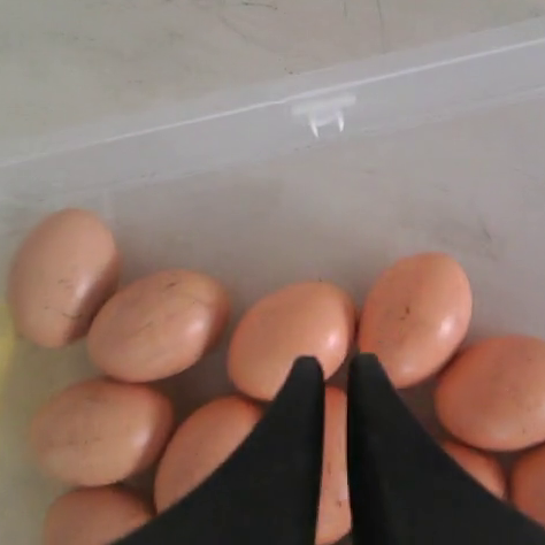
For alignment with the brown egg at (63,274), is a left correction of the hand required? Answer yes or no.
yes
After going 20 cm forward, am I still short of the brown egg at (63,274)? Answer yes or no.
no
